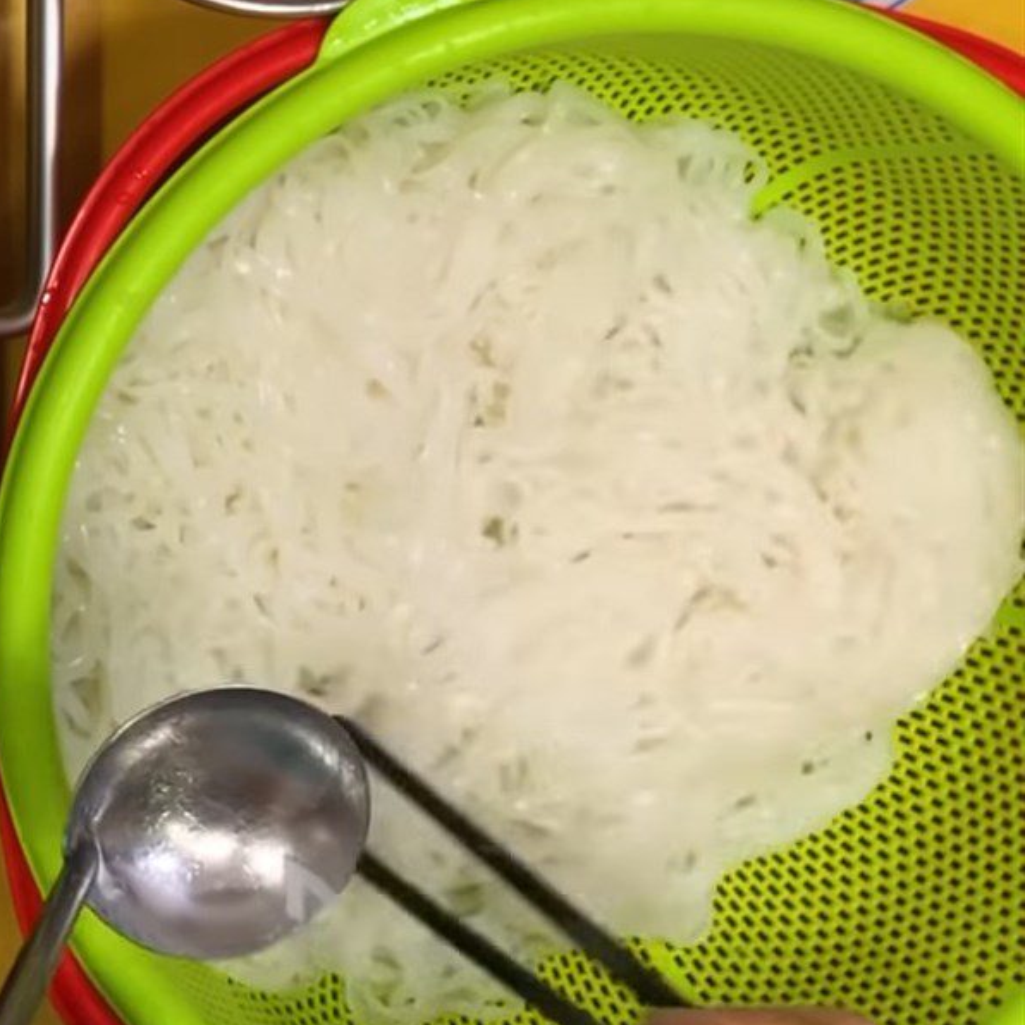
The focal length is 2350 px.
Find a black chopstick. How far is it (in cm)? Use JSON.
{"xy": [520, 877], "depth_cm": 65.9}
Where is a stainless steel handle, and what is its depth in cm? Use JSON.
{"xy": [35, 95], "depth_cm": 67.6}
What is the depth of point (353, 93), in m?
0.585
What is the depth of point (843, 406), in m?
0.671
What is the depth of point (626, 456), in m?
0.672
